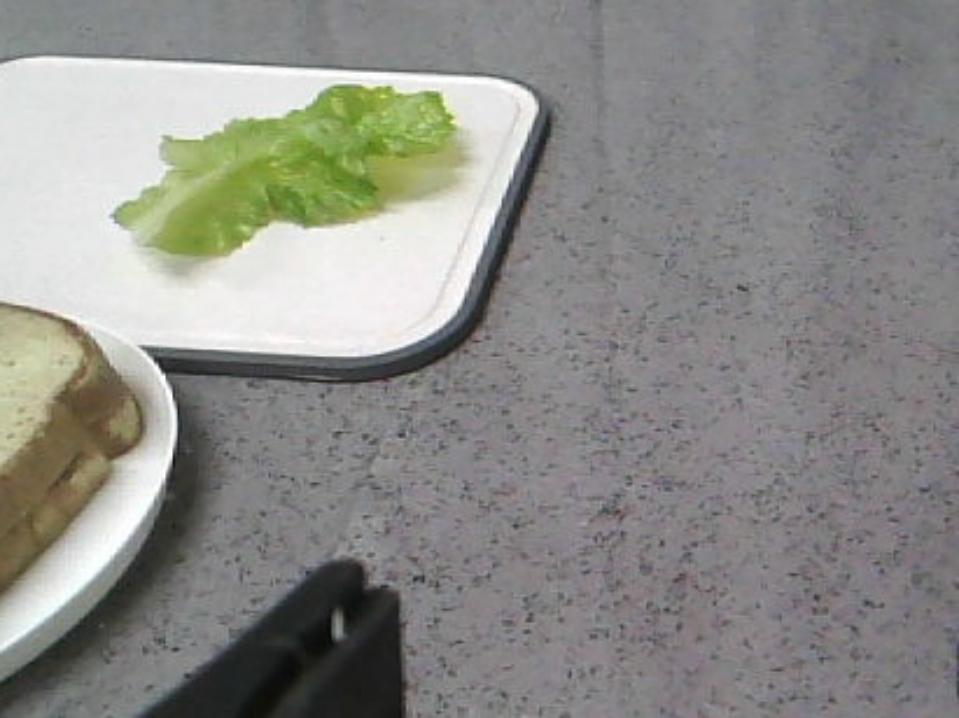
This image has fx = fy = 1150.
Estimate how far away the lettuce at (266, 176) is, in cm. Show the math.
Real size ≈ 15.0 cm
Edges: (116, 222), (451, 120)
Size in the image = √((451 - 116)² + (222 - 120)²) = 350 px
Depth = focal length · real size / size in the image = 1150 · 15.0 / 350 = 49.3 cm
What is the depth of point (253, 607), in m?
0.346
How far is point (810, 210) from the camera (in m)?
0.526
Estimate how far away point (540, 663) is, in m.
0.330
